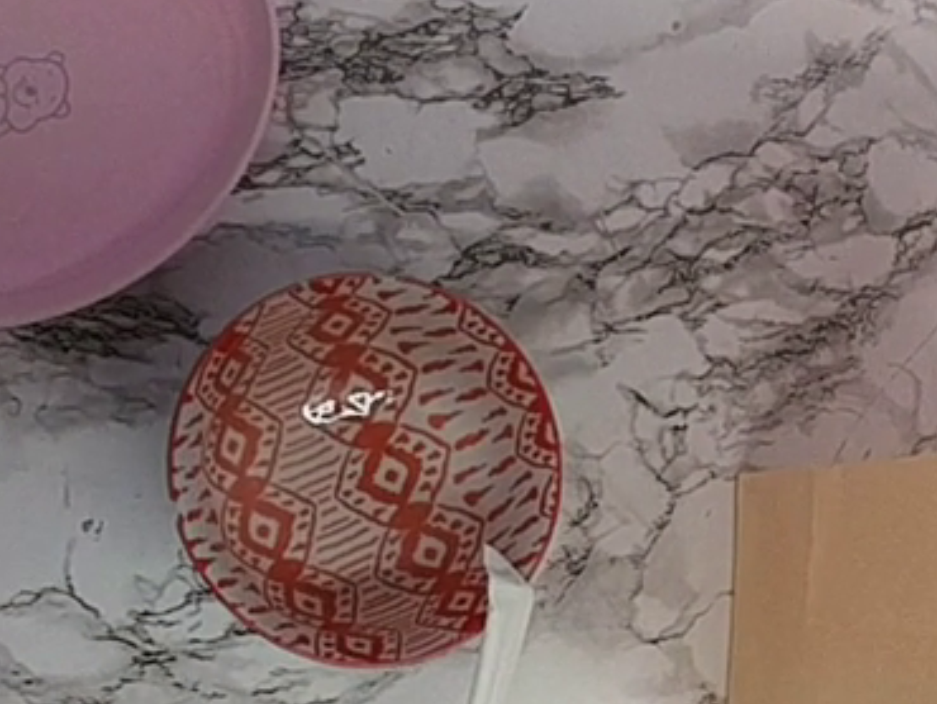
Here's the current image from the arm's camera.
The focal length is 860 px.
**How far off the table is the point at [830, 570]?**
approximately 64mm

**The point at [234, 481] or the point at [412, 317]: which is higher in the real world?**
the point at [412, 317]

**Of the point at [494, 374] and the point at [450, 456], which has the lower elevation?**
the point at [450, 456]

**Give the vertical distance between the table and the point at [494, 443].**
approximately 31mm

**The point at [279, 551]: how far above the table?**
approximately 18mm

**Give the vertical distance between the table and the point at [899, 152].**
approximately 0mm

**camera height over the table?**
approximately 301mm

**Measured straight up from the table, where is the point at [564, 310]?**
approximately 0mm

